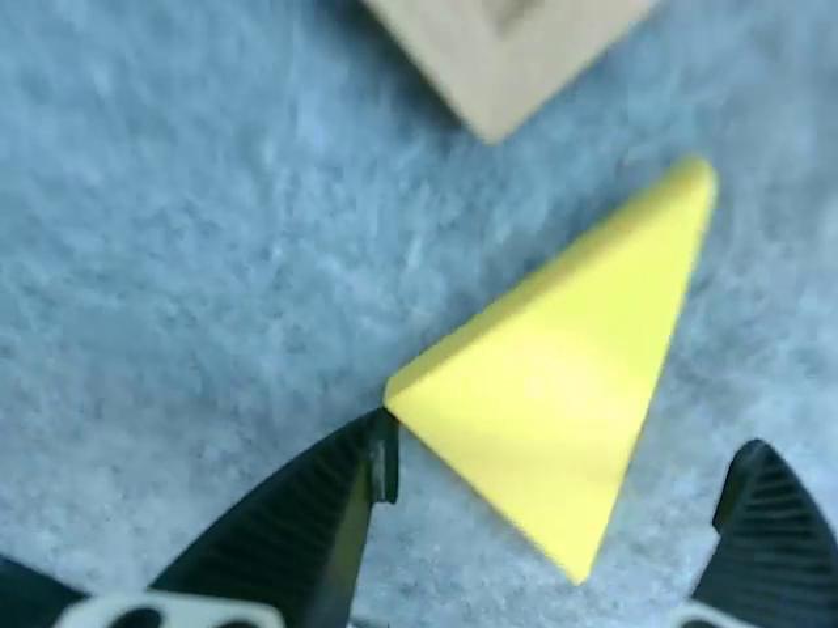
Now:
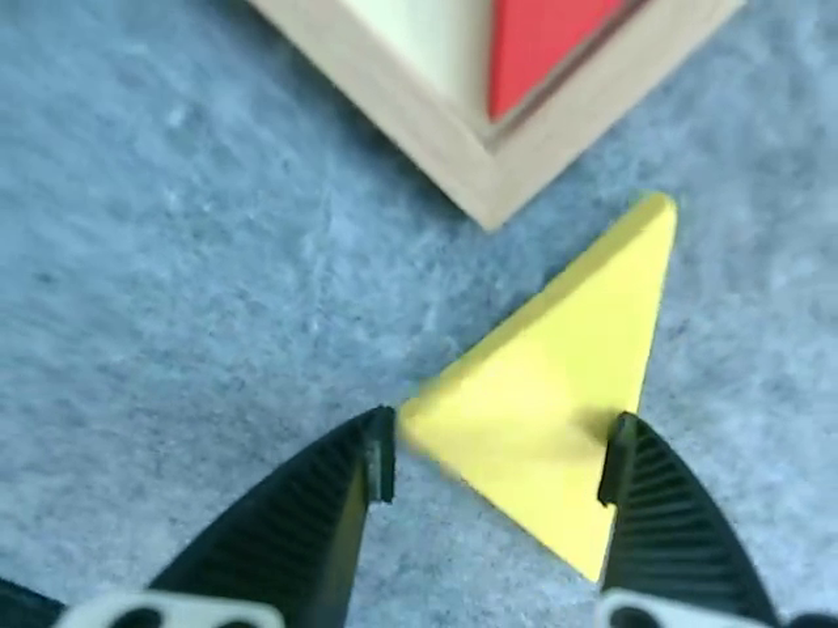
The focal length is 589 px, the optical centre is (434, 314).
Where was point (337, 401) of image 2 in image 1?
[301, 342]
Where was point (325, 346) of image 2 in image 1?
[289, 276]
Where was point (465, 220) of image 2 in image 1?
[461, 130]
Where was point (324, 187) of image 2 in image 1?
[290, 76]
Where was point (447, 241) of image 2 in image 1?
[437, 155]
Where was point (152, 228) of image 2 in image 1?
[81, 116]
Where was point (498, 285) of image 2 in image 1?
[495, 214]
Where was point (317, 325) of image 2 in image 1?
[280, 250]
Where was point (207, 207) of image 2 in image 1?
[147, 93]
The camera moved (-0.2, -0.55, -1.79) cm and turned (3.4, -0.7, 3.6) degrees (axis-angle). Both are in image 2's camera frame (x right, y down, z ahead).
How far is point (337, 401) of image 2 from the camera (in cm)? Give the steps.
Same point in image 1: (301, 342)
Lens distortion: small
Without the rotation = (301, 342) rotated by (-3.4, 0.7, -3.6) degrees = (311, 385)
Parallax in x = 311 - 337 = -26 px
Pixels from centre = 311 - 434 = -123 px
Depth = (focal length * move right - pixels from centre * move ahead) / parallax = (589 * (-0.2) - (-123) * (-1.79)) / (-26) = (-117.8 - 220.17) / (-26) = -337.97 / (-26) = 13.0 cm
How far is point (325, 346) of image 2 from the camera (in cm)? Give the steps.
Same point in image 1: (289, 276)
Lens distortion: small
Without the rotation = (289, 276) rotated by (-3.4, 0.7, -3.6) degrees = (296, 320)
Parallax in x = 296 - 325 = -29 px
Pixels from centre = 296 - 434 = -138 px
Depth = (focal length * move right - pixels from centre * move ahead) / parallax = (589 * (-0.2) - (-138) * (-1.79)) / (-29) = (-117.8 - 247.02) / (-29) = -364.82 / (-29) = 12.6 cm
